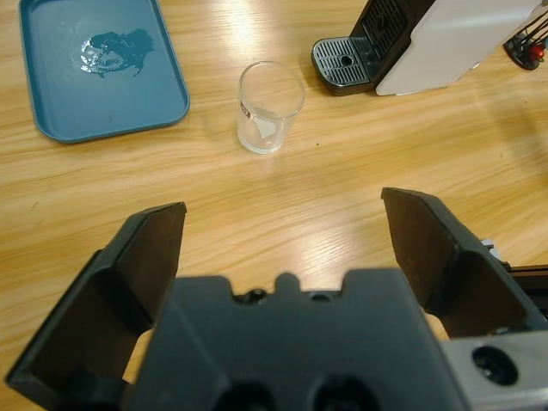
Input: What's nearer the camera in this picture, the surface at (465, 328) or the surface at (380, 211)?
Output: The nearer one is the surface at (465, 328).
Input: What's nearer the camera in this picture, the surface at (84, 231) or the counter @ (342, 197)?
Output: The nearer one is the surface at (84, 231).
Input: What's nearer the camera in this picture, the surface at (313, 248) or the surface at (501, 309)?
Output: The nearer one is the surface at (501, 309).
